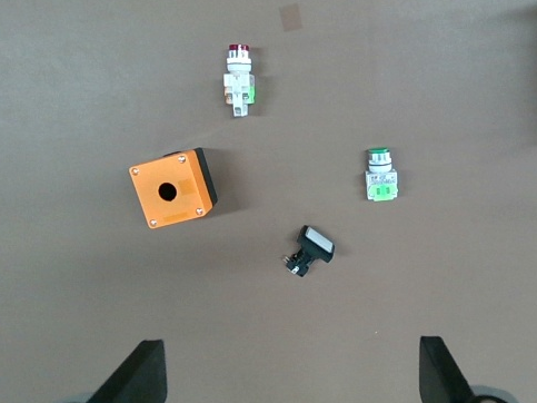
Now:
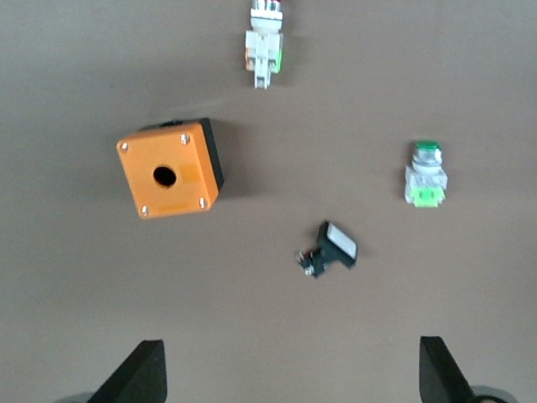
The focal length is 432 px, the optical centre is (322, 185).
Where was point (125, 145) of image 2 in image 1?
[135, 170]
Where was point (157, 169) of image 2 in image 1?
[161, 186]
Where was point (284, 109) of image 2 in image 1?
[260, 134]
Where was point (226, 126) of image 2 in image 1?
[215, 151]
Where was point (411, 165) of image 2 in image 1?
[368, 168]
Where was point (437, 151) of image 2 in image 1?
[387, 154]
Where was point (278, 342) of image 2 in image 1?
[276, 345]
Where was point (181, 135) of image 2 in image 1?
[178, 156]
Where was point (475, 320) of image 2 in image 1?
[449, 306]
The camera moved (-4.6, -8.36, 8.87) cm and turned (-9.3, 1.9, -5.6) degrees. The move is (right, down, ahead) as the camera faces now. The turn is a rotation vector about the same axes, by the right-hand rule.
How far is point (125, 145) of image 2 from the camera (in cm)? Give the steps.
Match in image 1: (135, 170)
Lens distortion: small
Without the rotation = (135, 170) rotated by (9.3, -1.9, 5.6) degrees = (119, 78)
Parallax in y = 78 - 145 = -67 px
Pixels from centre = 78 - 185 = -107 px
Depth = (focal length × move down - pixels from centre × move ahead) / parallax = (432 × (-8.36) - (-107) × 8.87) / (-67) = (-3611.52 - (-949.09)) / (-67) = -2662.43 / (-67) = 39.7 cm
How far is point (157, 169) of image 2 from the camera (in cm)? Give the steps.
Match in image 1: (161, 186)
Lens distortion: small
Without the rotation = (161, 186) rotated by (9.3, -1.9, 5.6) degrees = (146, 98)
Parallax in y = 98 - 169 = -71 px
Pixels from centre = 98 - 185 = -87 px
Depth = (focal length × move down - pixels from centre × move ahead) / parallax = (432 × (-8.36) - (-87) × 8.87) / (-71) = (-3611.52 - (-771.69)) / (-71) = -2839.83 / (-71) = 40.0 cm
